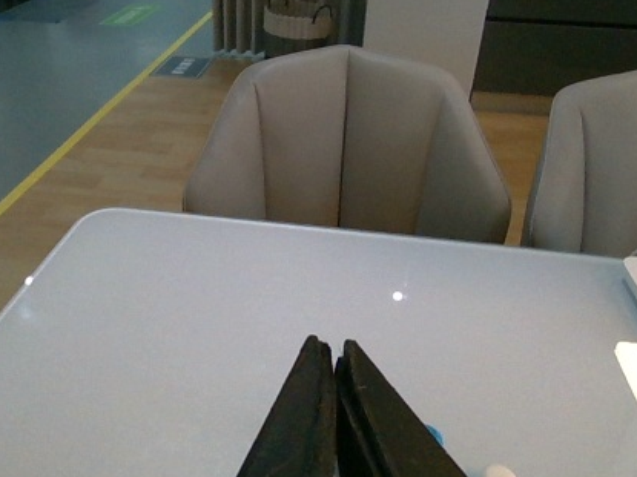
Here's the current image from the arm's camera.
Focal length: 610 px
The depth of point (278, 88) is 87.4 centimeters.
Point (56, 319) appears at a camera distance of 63.2 centimeters.
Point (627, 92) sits 83.4 centimeters from the camera.
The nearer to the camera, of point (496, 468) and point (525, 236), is point (496, 468).
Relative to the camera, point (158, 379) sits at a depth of 57.0 centimeters.
